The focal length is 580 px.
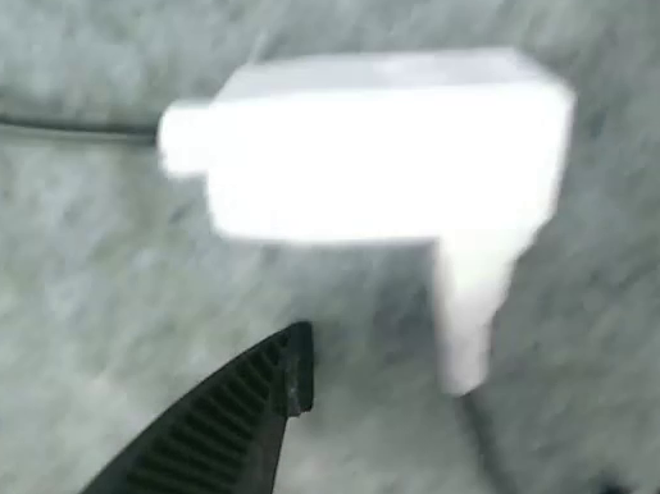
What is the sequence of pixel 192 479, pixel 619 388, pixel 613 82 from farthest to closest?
1. pixel 619 388
2. pixel 613 82
3. pixel 192 479

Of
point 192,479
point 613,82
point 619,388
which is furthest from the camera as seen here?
point 619,388

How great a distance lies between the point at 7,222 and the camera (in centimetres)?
11.1

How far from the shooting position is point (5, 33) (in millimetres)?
101

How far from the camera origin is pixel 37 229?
0.111m

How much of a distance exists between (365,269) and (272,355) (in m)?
0.025

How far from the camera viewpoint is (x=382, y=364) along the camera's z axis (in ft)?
0.406

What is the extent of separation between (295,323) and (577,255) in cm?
6.0

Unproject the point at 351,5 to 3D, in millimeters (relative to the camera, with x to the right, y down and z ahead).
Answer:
(4, -42, 101)

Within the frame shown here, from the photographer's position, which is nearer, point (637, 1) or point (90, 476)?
point (637, 1)

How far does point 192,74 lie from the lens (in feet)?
0.340

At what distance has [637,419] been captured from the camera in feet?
0.433

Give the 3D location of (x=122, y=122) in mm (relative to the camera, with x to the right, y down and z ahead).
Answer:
(-37, -22, 106)

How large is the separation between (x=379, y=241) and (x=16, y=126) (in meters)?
0.068

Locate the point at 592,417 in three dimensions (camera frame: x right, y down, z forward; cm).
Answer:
(6.1, 4.0, 13.1)

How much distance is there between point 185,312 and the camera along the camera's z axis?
118 millimetres

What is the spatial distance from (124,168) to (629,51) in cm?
9.6

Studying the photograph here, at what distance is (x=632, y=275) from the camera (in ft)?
0.393

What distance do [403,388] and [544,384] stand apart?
3.2 centimetres

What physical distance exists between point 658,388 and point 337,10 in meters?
0.108

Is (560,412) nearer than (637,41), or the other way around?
(637,41)

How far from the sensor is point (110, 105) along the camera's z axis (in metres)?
0.105

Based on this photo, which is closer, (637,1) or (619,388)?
(637,1)
